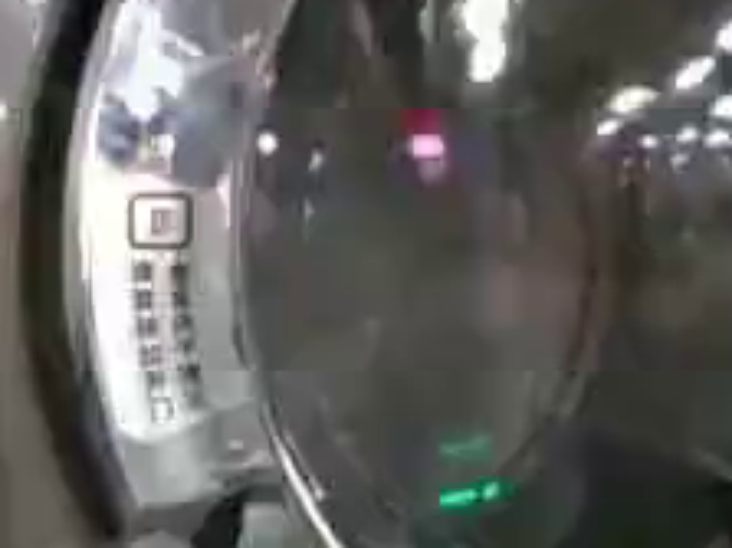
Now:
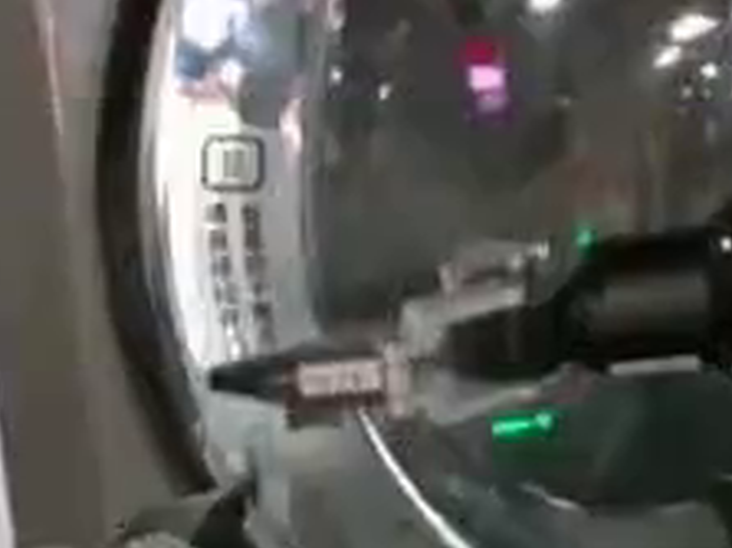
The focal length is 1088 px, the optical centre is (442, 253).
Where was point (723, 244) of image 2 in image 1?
moved
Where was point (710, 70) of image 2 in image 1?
[649, 141]
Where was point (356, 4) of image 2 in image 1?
[288, 65]
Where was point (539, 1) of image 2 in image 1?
[479, 72]
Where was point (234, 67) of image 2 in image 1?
[164, 128]
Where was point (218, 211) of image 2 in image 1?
[144, 270]
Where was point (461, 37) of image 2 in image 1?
[399, 104]
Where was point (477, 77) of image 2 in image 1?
[417, 144]
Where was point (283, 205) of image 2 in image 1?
[213, 262]
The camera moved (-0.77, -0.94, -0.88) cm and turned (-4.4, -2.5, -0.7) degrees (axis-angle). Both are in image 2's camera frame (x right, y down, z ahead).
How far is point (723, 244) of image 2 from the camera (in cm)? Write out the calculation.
Match in image 1: it moved, so can't triangulate
Depth ≈ 36.0 cm
